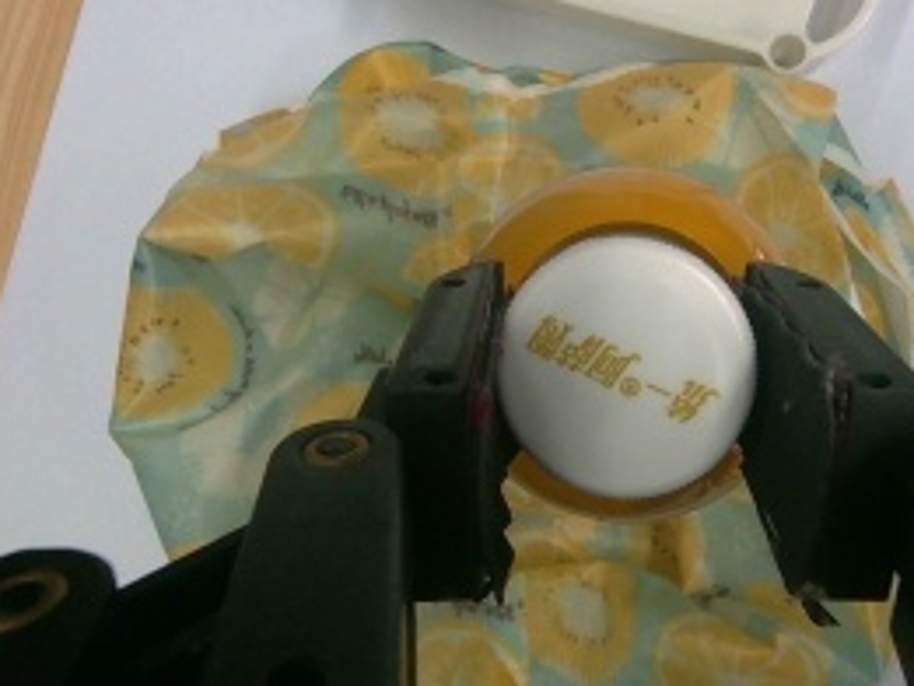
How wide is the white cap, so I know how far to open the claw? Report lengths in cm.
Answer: Around 3 centimetres across.
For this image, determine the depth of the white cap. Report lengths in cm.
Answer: It's 9 centimetres away.
